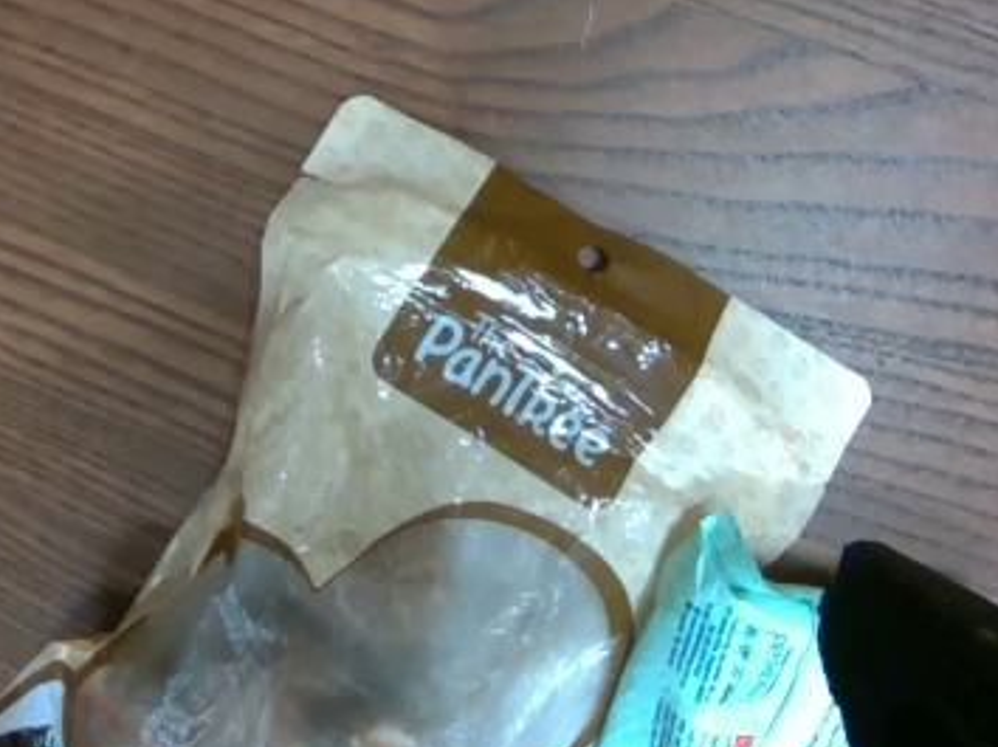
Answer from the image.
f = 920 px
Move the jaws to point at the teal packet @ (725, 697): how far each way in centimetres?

Shift 7.8cm right and 10.7cm down.

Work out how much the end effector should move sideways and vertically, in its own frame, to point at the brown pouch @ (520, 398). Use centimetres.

The gripper should go 3.4cm right and 5.7cm down.

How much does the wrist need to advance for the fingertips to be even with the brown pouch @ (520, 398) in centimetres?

About 11.4cm, forward only.

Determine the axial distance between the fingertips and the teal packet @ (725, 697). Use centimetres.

About 7.0cm along the axis.

